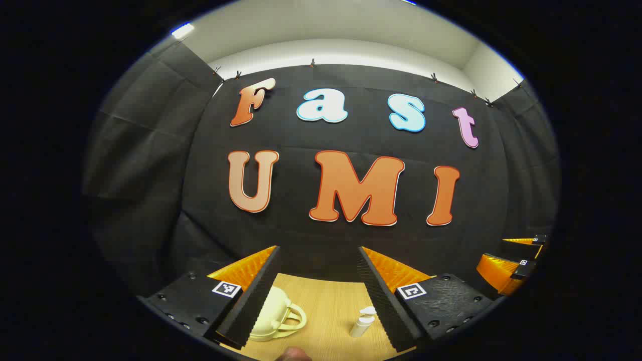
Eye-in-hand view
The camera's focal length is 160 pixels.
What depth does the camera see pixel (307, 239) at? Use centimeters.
Maybe 69.4cm.
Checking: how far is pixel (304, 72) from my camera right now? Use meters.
0.707m.
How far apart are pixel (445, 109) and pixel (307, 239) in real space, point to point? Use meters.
The distance is about 1.042m.
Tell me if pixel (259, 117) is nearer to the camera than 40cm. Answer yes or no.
No
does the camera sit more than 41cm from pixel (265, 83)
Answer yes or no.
Yes
